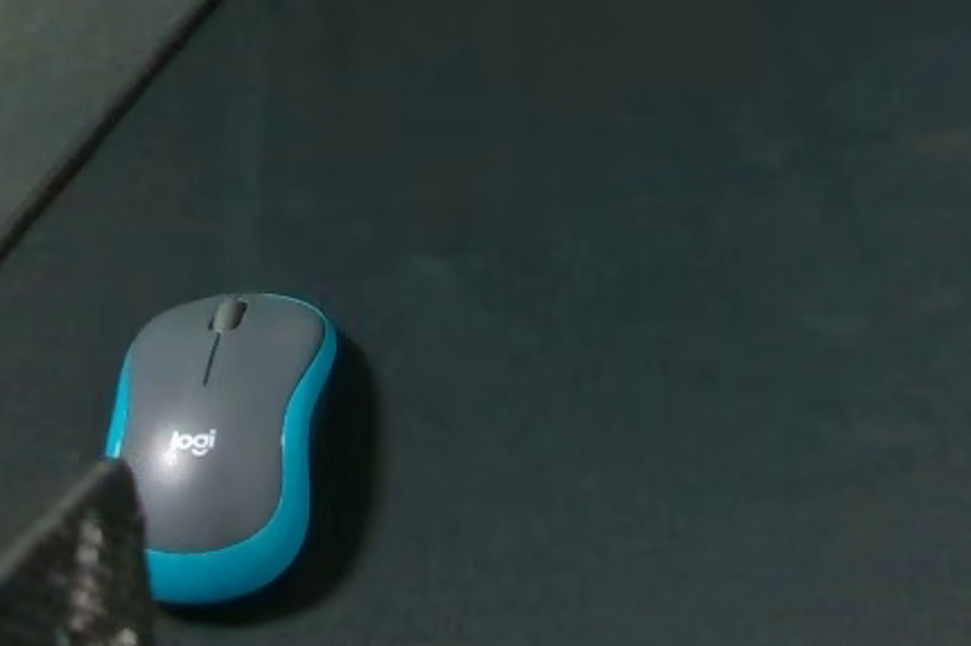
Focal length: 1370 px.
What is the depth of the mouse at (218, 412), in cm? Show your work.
Physical size ≈ 8.7 cm
Edges: (187, 605), (238, 295)
Size in the image = √((238 − 187)² + (605 − 295)²) = 314 px
Depth = focal length × physical size / size in the image = 1370 × 8.7 / 314 = 38.0 cm
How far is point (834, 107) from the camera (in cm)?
49.6
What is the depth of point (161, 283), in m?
0.437
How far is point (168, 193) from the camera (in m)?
0.461
